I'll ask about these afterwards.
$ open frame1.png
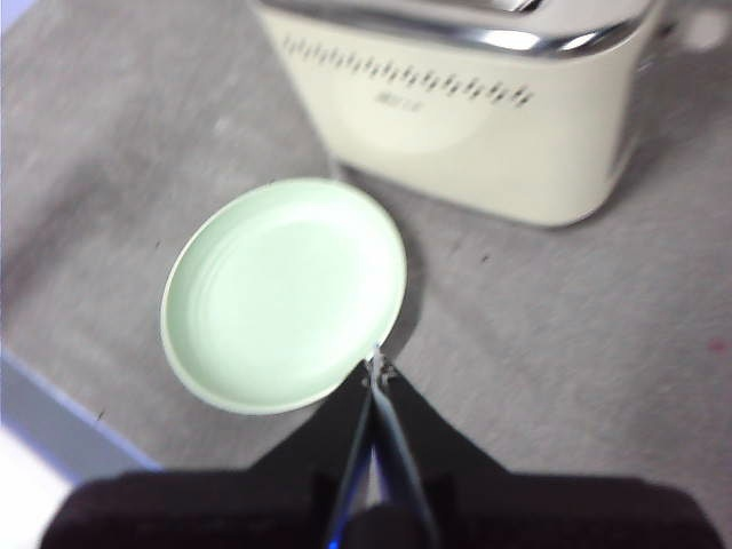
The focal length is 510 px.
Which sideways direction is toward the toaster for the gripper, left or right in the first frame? right
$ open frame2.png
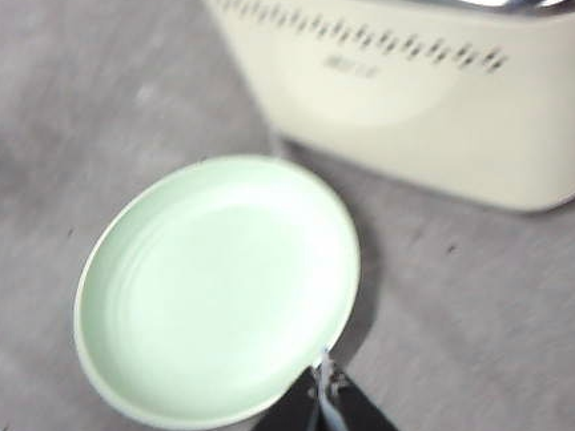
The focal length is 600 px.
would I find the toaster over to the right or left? right
